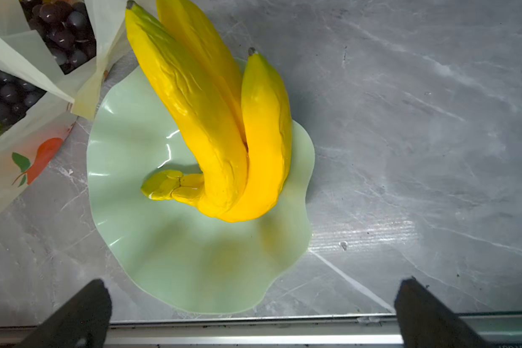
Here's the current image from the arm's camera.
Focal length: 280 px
[request] The gripper should line up with the yellow fruit at <180, 79>; which way should it move sideways?
[reply] left
[request] If the gripper were moved 7 inches forward, would its fingertips stop short of the yellow fruit at <180, 79>?
[reply] no
